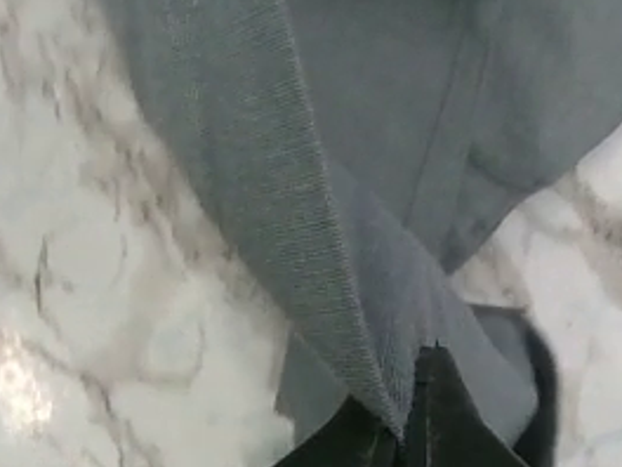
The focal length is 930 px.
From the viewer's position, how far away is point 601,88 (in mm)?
320

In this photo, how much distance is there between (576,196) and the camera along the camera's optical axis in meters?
0.34

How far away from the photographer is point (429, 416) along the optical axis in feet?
0.36

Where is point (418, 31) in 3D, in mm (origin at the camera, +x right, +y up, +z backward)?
(37, 69, -316)

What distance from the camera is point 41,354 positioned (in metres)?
0.34

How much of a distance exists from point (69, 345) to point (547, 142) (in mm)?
181

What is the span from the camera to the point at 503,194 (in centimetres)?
32.6

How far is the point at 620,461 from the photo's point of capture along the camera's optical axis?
0.35 metres

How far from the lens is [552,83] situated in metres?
0.32

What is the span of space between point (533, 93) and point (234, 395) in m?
0.15

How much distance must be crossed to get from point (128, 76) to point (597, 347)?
19.8cm

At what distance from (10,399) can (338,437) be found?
0.26m

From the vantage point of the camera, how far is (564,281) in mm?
343

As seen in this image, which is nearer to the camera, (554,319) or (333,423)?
(333,423)

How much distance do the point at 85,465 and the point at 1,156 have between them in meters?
0.11

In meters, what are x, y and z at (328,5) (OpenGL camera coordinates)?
(0.007, 0.076, -0.313)

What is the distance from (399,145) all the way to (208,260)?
0.08 m

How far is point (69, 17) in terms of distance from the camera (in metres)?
0.33

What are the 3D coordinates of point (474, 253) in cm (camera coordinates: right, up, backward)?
(6.0, -0.7, -33.4)

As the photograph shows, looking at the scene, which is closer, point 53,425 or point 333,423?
point 333,423
